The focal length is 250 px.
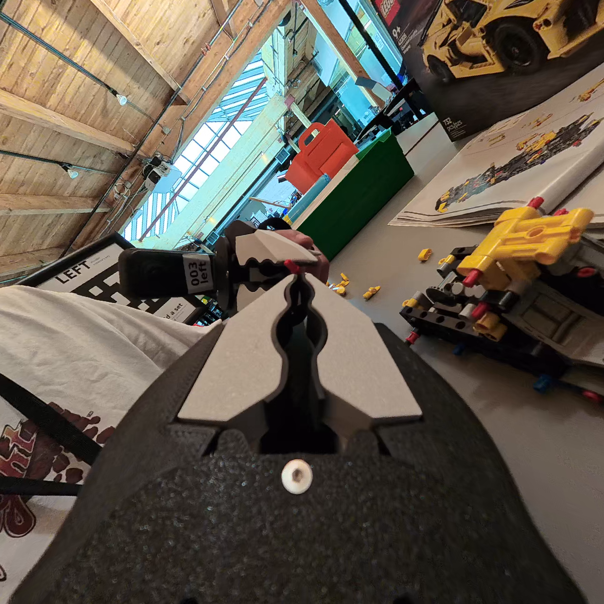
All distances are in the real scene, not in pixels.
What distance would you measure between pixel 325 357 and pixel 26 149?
477.4 cm

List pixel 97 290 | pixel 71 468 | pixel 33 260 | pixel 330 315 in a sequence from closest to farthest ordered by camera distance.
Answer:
pixel 330 315 → pixel 71 468 → pixel 97 290 → pixel 33 260

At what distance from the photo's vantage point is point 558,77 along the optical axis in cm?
28.9

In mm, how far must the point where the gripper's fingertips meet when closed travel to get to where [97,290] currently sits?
649

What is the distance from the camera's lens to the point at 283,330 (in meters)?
0.104

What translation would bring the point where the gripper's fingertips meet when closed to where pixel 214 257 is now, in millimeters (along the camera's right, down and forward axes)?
(-92, -32, 116)

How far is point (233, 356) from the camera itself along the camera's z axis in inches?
3.22

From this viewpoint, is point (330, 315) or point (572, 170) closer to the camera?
point (330, 315)

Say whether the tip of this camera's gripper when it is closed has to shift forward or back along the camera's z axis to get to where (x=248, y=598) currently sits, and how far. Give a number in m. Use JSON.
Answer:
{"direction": "back", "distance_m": 0.116}

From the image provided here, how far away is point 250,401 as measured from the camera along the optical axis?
6.8cm

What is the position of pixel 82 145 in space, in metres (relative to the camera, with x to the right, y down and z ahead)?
(-3.122, -2.219, 3.600)

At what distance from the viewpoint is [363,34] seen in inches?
85.67

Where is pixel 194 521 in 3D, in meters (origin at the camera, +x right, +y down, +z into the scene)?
(-0.019, 0.038, 0.044)

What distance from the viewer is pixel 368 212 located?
0.534 meters

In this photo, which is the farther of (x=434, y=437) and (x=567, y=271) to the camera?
(x=567, y=271)

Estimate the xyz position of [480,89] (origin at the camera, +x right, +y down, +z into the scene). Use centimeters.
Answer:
(25.7, -30.5, 36.4)

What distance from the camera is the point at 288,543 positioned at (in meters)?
0.041

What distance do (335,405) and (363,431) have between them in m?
0.010

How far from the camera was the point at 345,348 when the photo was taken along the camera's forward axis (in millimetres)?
85

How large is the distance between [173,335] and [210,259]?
231 millimetres

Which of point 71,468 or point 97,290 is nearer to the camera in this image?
point 71,468

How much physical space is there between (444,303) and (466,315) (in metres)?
0.070

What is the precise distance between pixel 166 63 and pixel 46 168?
7.299ft

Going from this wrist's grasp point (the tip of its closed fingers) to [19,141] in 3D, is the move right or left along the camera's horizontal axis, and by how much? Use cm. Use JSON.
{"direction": "left", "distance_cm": 321.9}

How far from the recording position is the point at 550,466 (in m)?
0.106

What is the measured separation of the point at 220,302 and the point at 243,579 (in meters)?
0.237

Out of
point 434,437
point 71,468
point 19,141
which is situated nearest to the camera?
point 434,437
